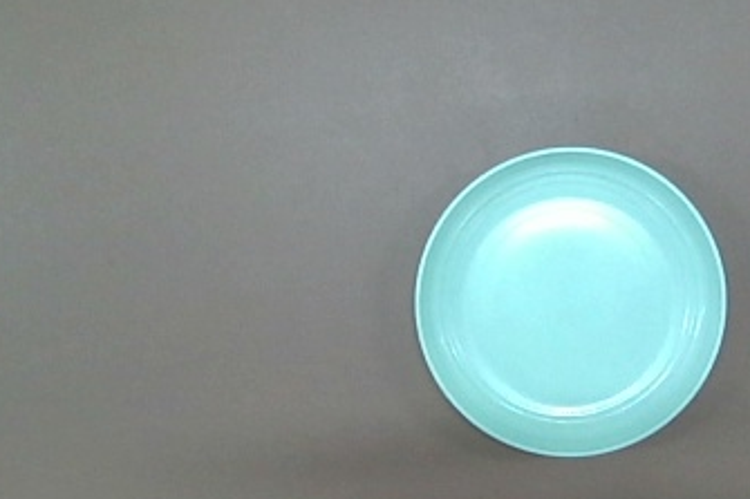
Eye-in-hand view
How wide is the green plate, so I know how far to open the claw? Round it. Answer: 0.20 m
